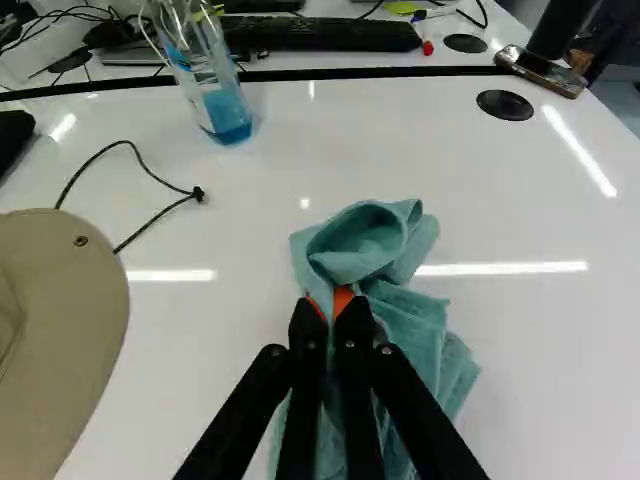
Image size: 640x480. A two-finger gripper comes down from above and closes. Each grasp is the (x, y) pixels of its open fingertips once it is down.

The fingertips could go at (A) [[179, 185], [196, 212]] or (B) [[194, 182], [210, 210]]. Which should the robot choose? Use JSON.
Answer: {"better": "B", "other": "slips"}

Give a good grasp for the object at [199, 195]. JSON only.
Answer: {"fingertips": [[188, 216], [211, 181]]}

